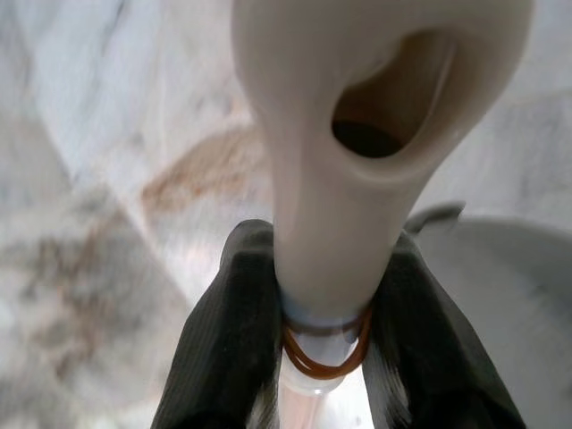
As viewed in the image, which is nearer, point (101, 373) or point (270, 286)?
point (270, 286)

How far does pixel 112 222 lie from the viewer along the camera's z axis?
68.8 cm

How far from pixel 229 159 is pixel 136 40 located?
0.951 ft

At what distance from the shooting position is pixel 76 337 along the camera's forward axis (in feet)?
2.28

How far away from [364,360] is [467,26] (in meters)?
0.07

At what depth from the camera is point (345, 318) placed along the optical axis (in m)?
0.07

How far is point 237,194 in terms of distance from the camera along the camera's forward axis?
2.166 ft

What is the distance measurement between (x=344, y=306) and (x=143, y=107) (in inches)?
27.99

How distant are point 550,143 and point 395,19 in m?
0.68

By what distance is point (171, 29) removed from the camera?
26.54 inches

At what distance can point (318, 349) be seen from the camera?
0.235ft

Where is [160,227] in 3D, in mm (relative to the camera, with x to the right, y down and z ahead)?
(-242, 28, 676)

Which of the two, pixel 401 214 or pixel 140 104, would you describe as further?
pixel 140 104

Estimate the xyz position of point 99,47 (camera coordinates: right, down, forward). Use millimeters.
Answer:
(-365, -314, 693)

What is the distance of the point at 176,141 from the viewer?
673 millimetres

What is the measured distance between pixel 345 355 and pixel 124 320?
711 millimetres

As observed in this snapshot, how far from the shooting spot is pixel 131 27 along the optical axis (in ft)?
2.24

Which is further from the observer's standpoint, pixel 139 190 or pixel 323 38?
pixel 139 190

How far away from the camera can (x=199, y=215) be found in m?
0.67

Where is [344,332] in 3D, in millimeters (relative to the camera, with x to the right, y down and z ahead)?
(10, 23, 70)

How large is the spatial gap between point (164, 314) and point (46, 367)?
0.886 ft
